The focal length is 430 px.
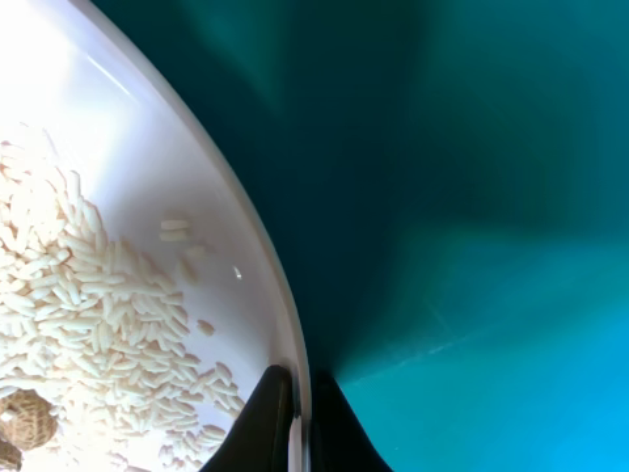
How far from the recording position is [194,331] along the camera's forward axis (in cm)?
8.5

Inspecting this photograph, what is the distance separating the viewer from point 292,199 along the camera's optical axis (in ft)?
0.265

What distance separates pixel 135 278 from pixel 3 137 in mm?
32

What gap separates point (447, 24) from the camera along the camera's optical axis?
6.5 centimetres

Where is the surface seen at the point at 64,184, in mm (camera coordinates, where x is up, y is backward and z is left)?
(9, -70, 42)

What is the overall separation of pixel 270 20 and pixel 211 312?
0.054 m

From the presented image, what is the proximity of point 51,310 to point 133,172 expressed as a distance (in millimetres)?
33

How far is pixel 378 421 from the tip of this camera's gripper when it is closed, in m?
0.025

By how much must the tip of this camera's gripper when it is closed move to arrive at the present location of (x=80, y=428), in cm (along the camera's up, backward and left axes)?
(-1.2, -0.5, 5.2)

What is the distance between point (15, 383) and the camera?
0.091 metres

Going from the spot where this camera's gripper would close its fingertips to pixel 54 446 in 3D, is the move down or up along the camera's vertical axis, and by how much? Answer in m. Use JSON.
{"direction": "down", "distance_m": 0.019}

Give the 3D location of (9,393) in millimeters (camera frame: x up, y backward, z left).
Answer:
(-36, -92, 69)

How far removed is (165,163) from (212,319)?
0.032 m

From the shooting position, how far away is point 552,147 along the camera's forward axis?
0.235 ft

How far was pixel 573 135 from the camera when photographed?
70 mm

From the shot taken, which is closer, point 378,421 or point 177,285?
point 177,285

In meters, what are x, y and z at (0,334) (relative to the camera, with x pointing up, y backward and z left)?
(-0.020, -0.082, 0.063)

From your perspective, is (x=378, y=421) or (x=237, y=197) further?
(x=378, y=421)

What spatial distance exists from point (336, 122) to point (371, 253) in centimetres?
2.6

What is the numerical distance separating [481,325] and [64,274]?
0.082 metres

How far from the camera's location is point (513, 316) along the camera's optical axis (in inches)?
3.44

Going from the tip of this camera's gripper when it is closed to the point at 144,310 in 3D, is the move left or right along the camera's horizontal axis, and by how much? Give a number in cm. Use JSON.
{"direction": "left", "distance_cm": 2.9}

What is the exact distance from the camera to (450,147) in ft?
0.242

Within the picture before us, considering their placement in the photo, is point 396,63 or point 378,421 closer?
point 396,63

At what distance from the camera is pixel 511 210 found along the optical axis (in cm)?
7.7
